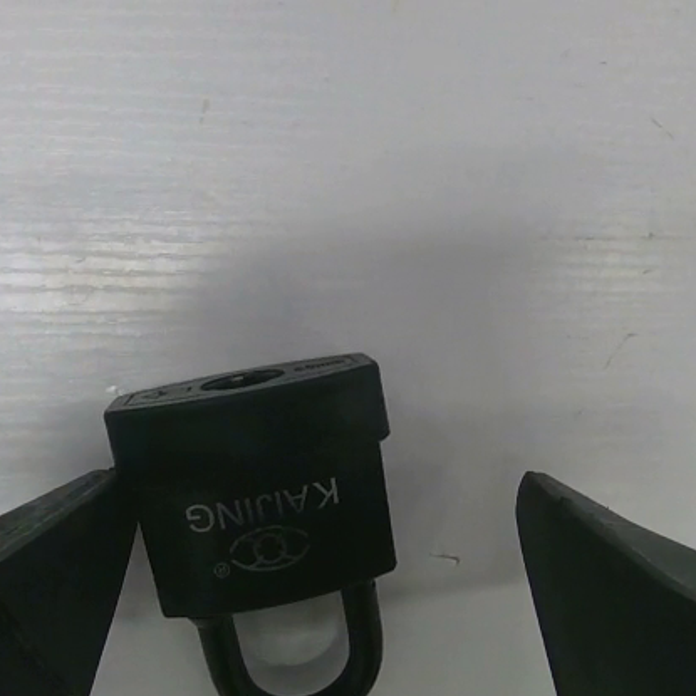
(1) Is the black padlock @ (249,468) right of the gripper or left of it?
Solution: left
